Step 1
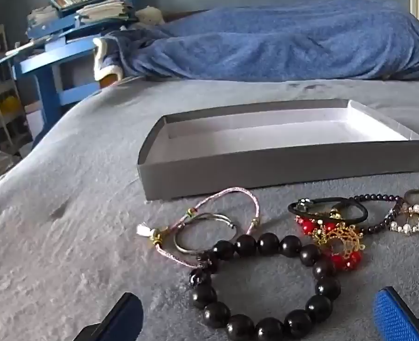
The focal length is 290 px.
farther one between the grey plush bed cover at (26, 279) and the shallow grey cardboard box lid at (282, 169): The shallow grey cardboard box lid.
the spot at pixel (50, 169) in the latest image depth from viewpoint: 0.367 metres.
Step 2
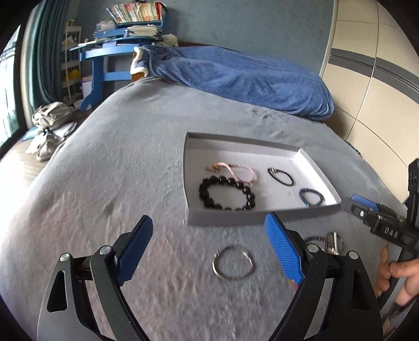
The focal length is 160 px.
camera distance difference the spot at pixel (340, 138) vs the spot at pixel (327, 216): 0.525 metres.
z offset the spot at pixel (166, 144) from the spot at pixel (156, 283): 0.199 metres.
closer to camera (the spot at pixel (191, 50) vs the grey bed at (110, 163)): The grey bed at (110, 163).
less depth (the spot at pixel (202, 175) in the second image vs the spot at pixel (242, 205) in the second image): The spot at pixel (242, 205) in the second image.
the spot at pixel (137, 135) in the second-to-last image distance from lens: 0.464 metres.
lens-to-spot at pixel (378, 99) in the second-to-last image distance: 0.596 metres.
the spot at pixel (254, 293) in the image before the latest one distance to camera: 0.149 metres.
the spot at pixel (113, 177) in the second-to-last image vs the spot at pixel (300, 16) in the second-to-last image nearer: The spot at pixel (113, 177) in the second-to-last image.
